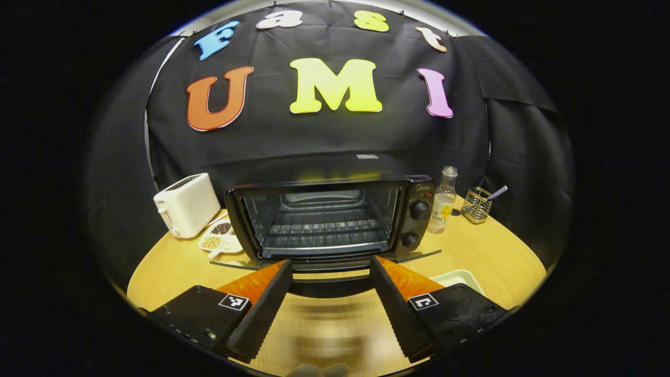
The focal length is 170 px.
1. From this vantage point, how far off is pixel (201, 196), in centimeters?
around 40.0 centimetres
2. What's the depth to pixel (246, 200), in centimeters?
around 24.6 centimetres
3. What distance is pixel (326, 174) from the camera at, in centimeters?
around 25.9 centimetres
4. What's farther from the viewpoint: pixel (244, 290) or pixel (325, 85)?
pixel (325, 85)
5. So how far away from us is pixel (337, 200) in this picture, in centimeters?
around 46.3 centimetres
